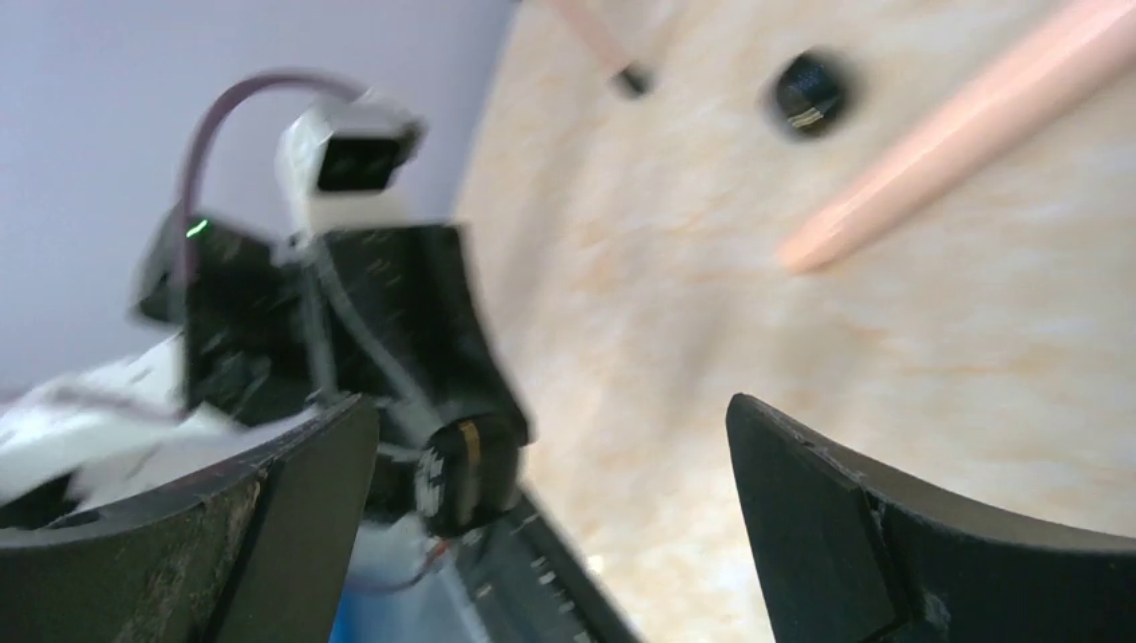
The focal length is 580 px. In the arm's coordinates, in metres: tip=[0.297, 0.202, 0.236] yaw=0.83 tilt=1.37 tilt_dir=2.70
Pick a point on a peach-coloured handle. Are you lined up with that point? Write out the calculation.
Peach-coloured handle: at (1075, 54)
Going straight down, the gripper lands at: (933, 463)
Offset right in the picture ≈ 0.097 m
Offset up in the picture ≈ 0.149 m
Picture right, in the arm's axes = (cos(yaw), sin(yaw)) = (cos(0.83), sin(0.83)) = (0.675, 0.738)
Picture up, in the arm's axes = (-sin(yaw), cos(yaw)) = (-0.738, 0.675)
Move = offset right × picture right + offset up × picture up = 0.097 × (0.675, 0.738) + 0.149 × (-0.738, 0.675) = (-0.044, 0.172) m
Goal = tip + move = (0.297, 0.202) + (-0.044, 0.172) = (0.253, 0.374) m
Length of the move = √((-0.044)² + 0.172²) = 0.178 m
Lined up (within 0.02 m)? 0.178 ≥ 0.02, so no
